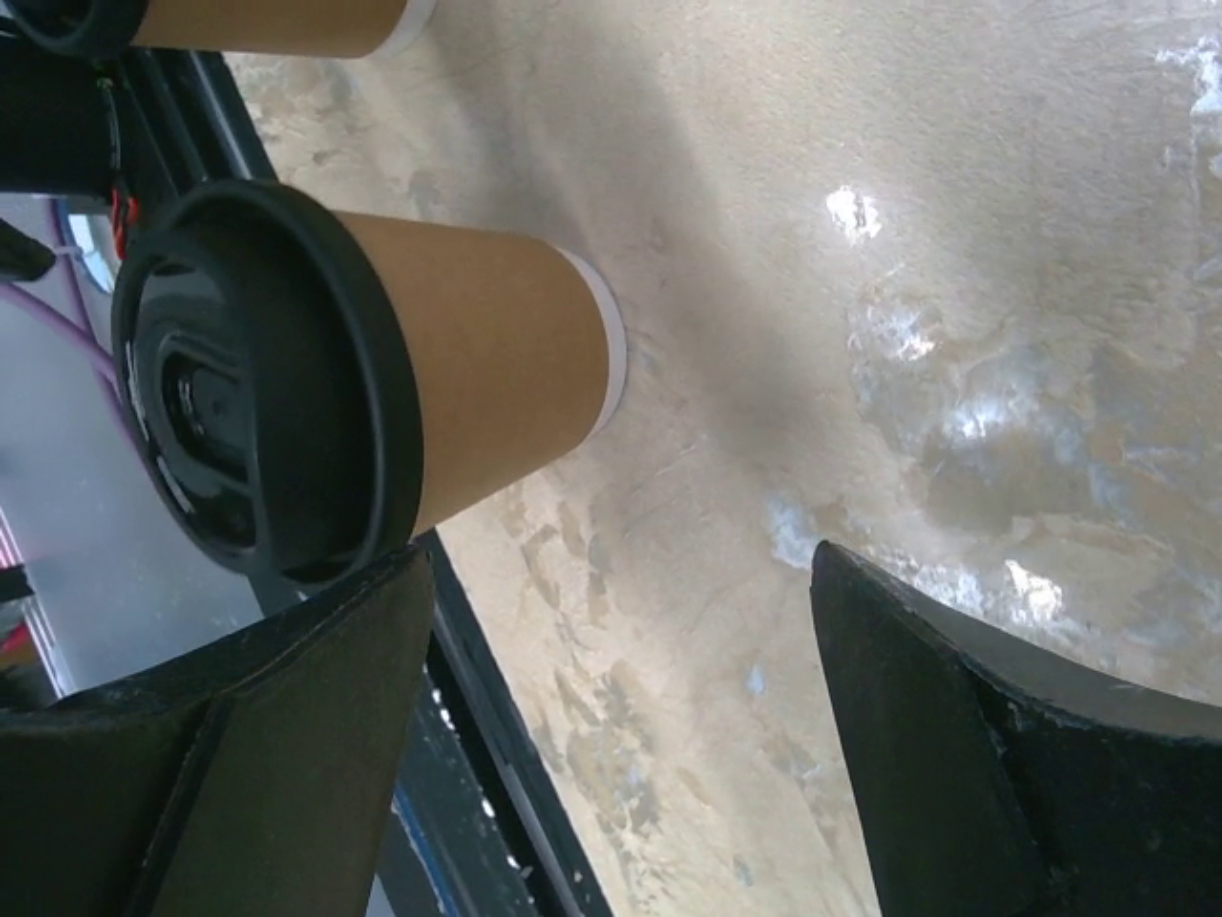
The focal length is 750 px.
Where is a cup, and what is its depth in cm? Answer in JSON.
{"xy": [340, 377], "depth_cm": 13.3}
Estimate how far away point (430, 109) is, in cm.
23.7
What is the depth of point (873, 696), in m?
0.111
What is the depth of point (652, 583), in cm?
22.8
